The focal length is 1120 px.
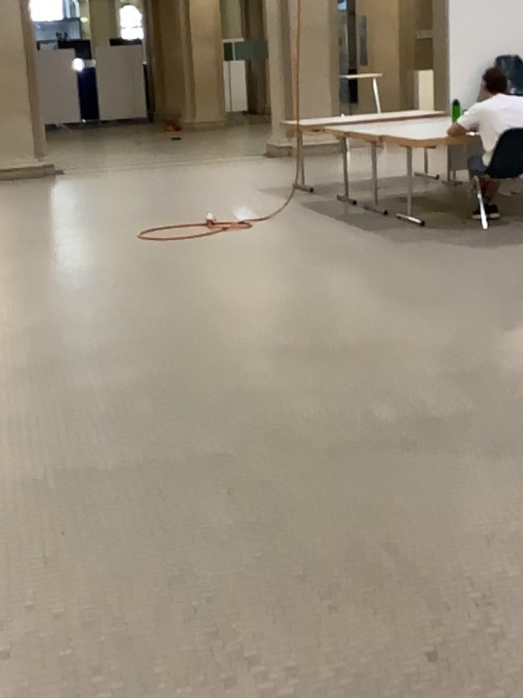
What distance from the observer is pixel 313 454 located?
4296 millimetres

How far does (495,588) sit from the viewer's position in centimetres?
321

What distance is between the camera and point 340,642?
2972 millimetres

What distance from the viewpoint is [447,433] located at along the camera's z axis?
445 cm

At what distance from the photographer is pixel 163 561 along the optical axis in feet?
11.4

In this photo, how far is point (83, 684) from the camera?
2822mm
